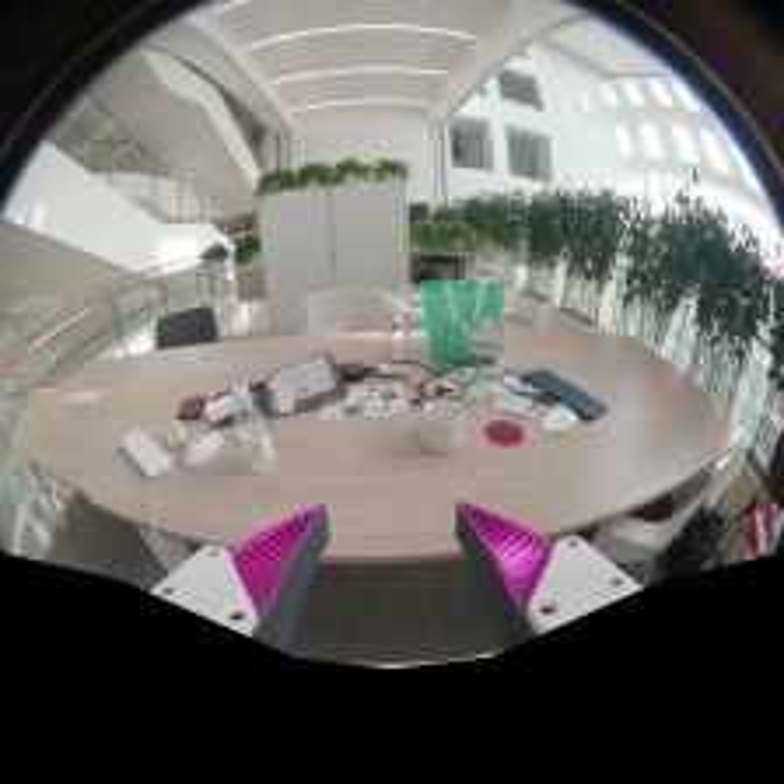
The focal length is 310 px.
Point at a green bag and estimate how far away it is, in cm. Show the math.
Location: (463, 320)
Edge pixels: (428, 320), (502, 320)
Span in pixels = 502 - 428 = 74 px
True span ≈ 22.8 cm
Distance = focal length * true span / span in pixels = 310 * 22.8 / 74 = 95.5 cm
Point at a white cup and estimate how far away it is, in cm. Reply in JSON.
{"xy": [446, 421], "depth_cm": 56.3}
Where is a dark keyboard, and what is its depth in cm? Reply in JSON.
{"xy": [586, 407], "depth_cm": 69.9}
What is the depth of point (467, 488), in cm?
50.7
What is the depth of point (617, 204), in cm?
184.1
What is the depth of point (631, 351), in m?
1.111
